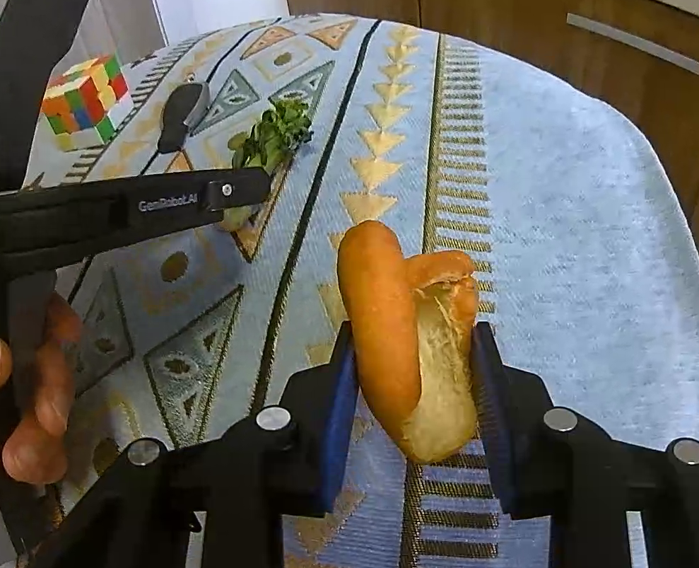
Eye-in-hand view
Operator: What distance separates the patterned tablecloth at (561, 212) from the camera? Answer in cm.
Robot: I'd say 18.7 centimeters.
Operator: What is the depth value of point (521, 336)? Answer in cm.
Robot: About 15.9 centimeters from the camera.
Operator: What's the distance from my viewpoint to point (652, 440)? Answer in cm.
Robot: Point (652, 440) sits about 12.2 centimeters away.
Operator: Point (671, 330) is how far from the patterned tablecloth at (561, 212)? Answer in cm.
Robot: They're about 7.8 centimeters apart.
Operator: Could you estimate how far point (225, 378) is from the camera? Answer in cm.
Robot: It's roughly 16.8 centimeters from the lens.
